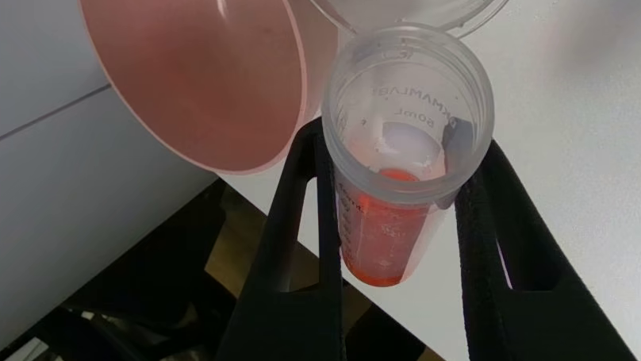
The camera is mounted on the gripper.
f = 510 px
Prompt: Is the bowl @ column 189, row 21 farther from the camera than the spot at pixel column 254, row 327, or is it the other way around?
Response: the bowl @ column 189, row 21

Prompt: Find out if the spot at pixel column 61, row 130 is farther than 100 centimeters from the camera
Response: no

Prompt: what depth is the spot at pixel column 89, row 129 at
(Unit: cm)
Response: approx. 49.0 centimeters

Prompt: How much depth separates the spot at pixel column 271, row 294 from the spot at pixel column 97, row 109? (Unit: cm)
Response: approx. 39.6 centimeters

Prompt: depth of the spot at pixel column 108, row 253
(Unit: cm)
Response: approx. 72.7 centimeters

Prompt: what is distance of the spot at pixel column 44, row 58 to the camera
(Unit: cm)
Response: approx. 38.2 centimeters

